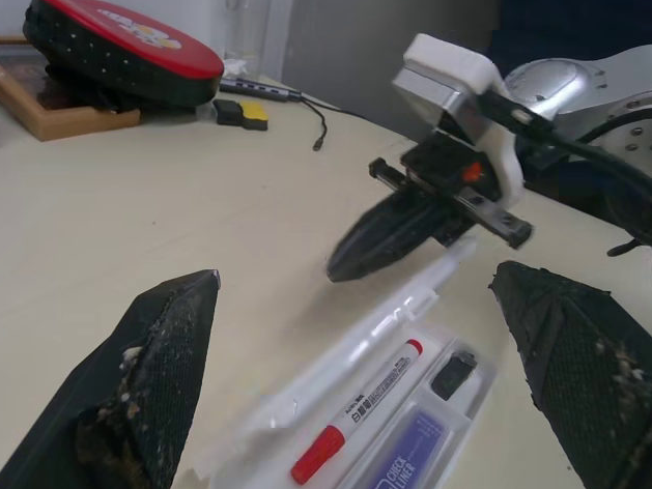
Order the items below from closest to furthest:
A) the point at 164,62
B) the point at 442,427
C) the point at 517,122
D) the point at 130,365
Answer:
the point at 130,365, the point at 517,122, the point at 442,427, the point at 164,62

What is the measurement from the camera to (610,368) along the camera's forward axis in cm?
6.4

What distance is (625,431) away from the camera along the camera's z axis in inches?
2.39

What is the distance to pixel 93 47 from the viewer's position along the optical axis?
43.9 cm

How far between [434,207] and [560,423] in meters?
0.194

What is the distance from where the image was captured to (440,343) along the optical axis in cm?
31.1

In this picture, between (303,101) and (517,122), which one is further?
(303,101)

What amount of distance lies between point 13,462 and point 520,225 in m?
0.240

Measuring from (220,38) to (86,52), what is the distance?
428 millimetres

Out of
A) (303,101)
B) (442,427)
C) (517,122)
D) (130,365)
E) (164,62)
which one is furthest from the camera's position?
(303,101)

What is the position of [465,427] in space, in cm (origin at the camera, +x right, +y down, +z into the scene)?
(8.7, 11.4, 25.4)

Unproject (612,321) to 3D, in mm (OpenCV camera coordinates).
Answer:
(48, 13, 68)

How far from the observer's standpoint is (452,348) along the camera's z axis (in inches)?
12.19

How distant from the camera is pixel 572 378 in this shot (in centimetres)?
7.3

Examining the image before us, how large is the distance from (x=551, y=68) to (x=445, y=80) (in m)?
0.116

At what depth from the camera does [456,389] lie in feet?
0.912

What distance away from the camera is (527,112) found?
0.187 m

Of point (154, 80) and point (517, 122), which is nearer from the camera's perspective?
point (517, 122)

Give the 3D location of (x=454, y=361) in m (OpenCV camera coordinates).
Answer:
(0.093, 0.085, 0.298)

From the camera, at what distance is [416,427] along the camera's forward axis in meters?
0.245

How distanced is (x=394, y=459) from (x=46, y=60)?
61.9 cm

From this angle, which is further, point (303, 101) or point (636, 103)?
point (303, 101)

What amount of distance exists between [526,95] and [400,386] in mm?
199
